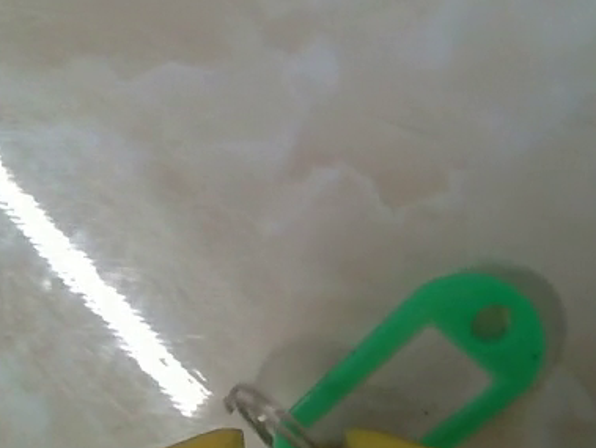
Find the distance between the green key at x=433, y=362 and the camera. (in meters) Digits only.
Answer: 0.096
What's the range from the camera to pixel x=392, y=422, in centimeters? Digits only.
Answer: 9.9
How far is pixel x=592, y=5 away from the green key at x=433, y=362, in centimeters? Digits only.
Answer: 5.6
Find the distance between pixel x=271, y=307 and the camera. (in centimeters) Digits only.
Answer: 10.2
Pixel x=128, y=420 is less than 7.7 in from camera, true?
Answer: Yes.
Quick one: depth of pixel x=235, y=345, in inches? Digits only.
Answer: 4.1
